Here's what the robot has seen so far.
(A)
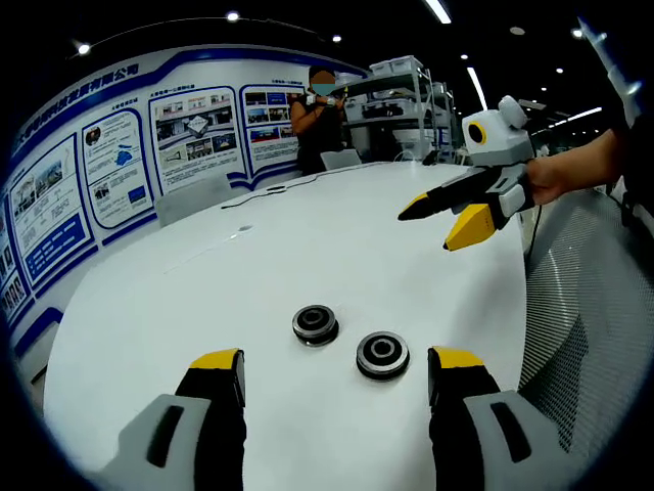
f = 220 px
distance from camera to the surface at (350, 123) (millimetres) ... 2407
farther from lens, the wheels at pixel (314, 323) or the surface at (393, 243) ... surface at (393, 243)
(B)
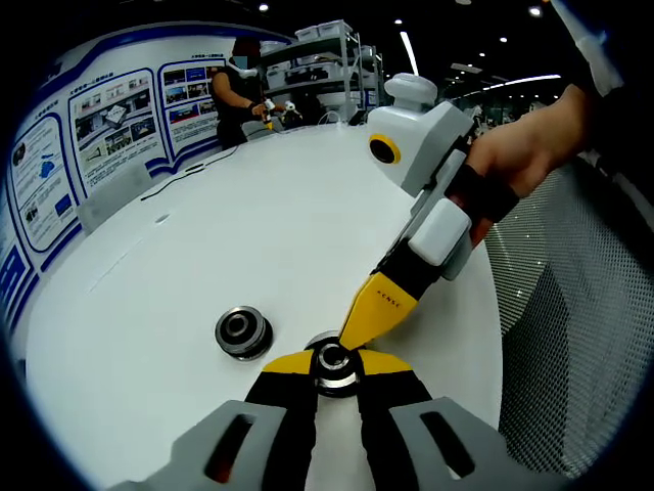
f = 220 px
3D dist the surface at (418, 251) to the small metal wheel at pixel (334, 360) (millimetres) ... 81
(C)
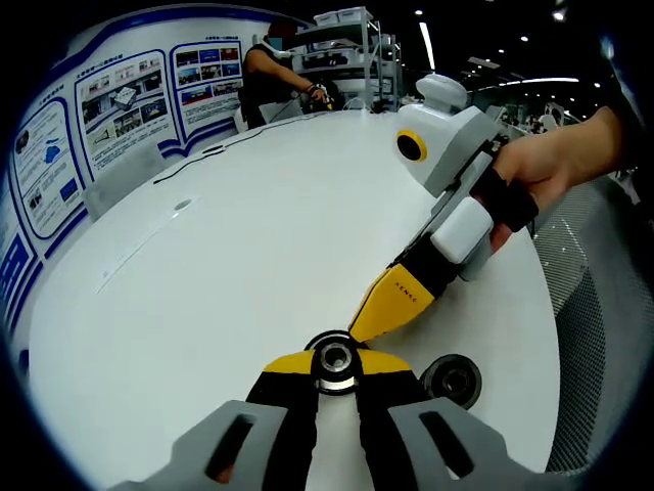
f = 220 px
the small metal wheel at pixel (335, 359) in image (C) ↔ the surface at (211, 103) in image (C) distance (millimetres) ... 2603
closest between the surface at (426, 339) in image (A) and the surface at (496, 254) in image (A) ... surface at (426, 339) in image (A)
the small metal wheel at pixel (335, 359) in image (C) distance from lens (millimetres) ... 132
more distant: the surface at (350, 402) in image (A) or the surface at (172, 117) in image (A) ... surface at (172, 117) in image (A)
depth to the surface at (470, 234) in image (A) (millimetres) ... 140
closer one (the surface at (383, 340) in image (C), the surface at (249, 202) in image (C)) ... surface at (383, 340) in image (C)
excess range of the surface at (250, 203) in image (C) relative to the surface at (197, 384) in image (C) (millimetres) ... 199
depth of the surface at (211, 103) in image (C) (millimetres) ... 1659
